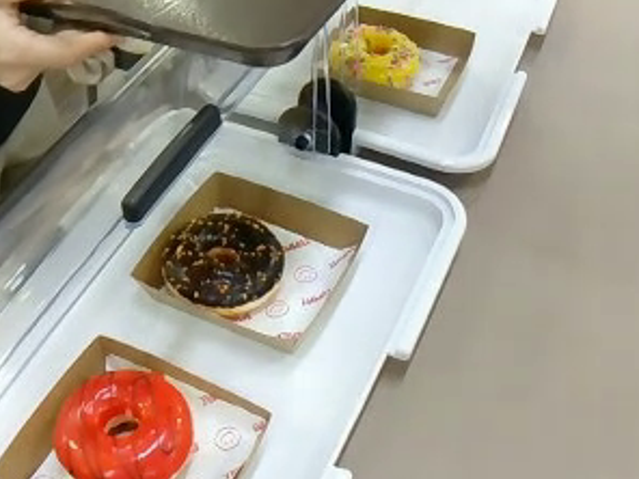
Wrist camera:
Sweeping the chocolate donut near <225, 259> farther from the red donut near <124, 428>: fingers go on which side of the chocolate donut near <225, 259>, right or left, in the camera view?
Answer:
Left.
Turning the image 90 degrees counterclockwise, in which half would the red donut near <124, 428> land, top or bottom?
Answer:
Bottom.
